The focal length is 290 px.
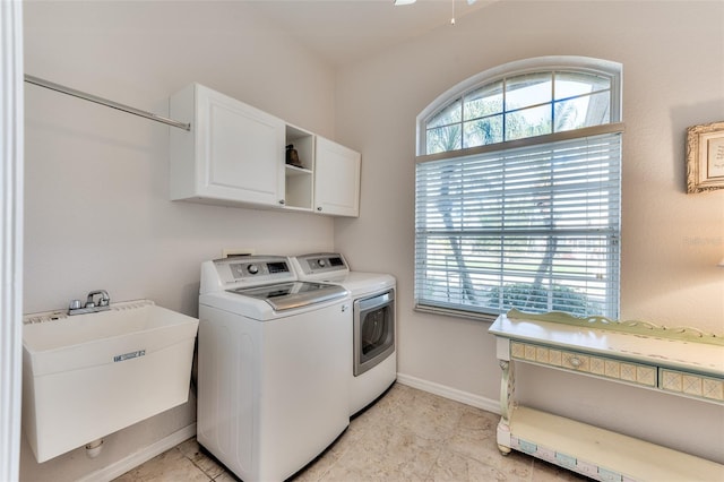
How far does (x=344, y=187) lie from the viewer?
8.32 feet

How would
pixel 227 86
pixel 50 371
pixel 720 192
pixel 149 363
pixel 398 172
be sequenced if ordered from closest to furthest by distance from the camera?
pixel 50 371, pixel 149 363, pixel 720 192, pixel 227 86, pixel 398 172

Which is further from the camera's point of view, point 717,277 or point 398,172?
point 398,172

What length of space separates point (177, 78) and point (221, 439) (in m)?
2.09

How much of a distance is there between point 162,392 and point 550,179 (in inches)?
96.6

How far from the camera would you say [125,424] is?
1.15 metres

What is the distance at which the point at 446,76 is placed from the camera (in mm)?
2326

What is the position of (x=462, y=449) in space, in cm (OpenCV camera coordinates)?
(59, 124, 172)

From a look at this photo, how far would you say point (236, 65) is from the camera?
209cm

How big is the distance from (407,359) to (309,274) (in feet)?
3.66

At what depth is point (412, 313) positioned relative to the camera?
2.46 m

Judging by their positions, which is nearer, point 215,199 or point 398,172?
point 215,199

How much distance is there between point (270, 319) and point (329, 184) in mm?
1328

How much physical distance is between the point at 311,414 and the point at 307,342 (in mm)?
402

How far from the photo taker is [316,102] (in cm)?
276

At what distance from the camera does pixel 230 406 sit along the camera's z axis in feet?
4.90

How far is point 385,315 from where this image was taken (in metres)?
2.33

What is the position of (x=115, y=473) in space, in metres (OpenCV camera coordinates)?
(-1.27, 1.20, 1.50)

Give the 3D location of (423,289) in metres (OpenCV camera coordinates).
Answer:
(0.52, 0.40, 2.42)

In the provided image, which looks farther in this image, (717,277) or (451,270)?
(451,270)

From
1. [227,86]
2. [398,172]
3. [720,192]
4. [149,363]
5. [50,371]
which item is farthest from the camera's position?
[398,172]

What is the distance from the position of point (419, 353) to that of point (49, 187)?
2496mm

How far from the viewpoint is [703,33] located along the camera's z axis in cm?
153
